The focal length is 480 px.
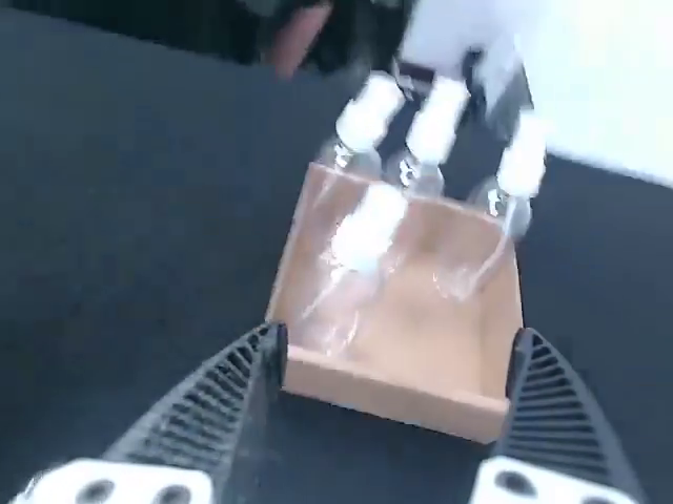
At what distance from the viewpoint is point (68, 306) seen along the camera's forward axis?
0.918ft

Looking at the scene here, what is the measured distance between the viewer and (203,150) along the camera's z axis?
35.9 cm

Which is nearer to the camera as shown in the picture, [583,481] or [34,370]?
[583,481]

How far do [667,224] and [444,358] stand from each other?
0.27 meters

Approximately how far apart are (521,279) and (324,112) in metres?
0.21

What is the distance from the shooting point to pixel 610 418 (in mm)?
321

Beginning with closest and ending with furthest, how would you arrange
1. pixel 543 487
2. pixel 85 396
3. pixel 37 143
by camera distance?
pixel 543 487 → pixel 85 396 → pixel 37 143

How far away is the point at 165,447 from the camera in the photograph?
0.272 feet

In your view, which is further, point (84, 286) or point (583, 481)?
point (84, 286)

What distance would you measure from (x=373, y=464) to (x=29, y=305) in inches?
8.49

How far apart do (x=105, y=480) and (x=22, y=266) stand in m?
0.26

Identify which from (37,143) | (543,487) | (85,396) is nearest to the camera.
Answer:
(543,487)

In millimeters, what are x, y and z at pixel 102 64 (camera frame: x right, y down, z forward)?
(-183, -146, 386)

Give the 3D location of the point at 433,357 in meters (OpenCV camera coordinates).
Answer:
(0.067, 0.073, 0.312)

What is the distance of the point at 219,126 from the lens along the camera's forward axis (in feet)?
1.23

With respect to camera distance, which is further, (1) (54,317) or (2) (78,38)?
(2) (78,38)

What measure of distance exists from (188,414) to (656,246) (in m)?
0.44

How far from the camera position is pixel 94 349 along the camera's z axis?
270mm

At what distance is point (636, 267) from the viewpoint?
0.40m

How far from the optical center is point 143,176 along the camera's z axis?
337 mm

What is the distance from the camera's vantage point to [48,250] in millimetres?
296

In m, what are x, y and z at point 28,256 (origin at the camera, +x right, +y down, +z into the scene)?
(-0.183, 0.007, 0.291)

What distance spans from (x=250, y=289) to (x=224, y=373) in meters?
0.21
